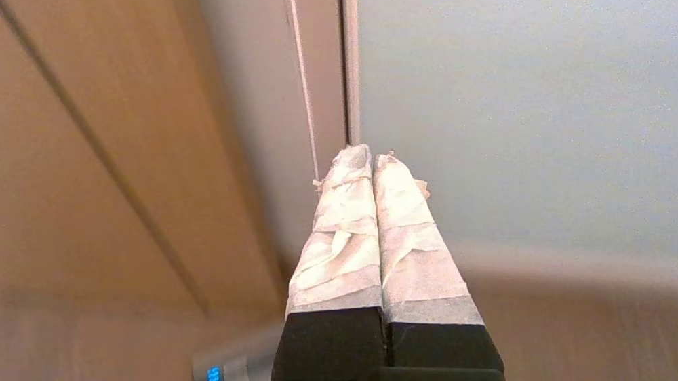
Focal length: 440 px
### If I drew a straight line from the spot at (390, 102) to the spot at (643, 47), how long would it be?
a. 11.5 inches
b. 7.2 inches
a.

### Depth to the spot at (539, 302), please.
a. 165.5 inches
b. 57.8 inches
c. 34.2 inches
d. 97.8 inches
c.

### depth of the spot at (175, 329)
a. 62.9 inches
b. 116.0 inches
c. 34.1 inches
c.

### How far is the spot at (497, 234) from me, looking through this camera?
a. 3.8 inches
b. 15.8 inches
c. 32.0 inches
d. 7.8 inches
c.

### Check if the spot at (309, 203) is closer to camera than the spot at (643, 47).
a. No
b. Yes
a.

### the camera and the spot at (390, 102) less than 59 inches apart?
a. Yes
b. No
a.

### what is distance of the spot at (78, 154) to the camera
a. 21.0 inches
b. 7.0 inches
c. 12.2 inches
a.

